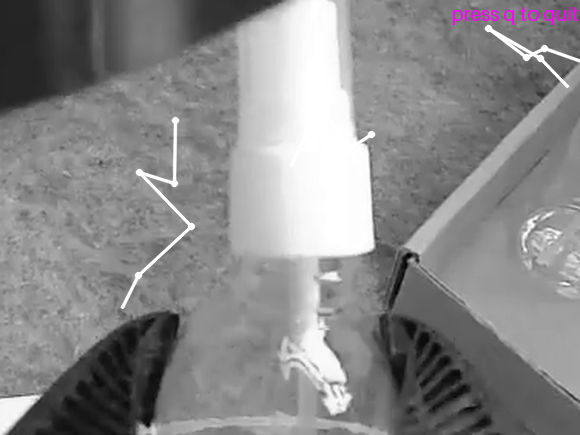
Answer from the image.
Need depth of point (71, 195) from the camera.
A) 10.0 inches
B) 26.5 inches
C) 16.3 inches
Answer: A
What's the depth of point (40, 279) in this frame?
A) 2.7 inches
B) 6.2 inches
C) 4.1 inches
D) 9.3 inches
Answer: D
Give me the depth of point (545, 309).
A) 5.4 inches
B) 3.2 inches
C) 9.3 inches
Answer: C
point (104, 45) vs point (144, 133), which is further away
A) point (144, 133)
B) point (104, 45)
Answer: A
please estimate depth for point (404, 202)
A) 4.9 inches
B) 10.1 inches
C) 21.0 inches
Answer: B
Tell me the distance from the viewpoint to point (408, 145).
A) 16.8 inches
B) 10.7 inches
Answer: B
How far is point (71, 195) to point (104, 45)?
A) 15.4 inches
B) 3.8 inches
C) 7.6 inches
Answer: C
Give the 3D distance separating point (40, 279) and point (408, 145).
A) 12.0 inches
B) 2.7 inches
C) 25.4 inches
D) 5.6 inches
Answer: D
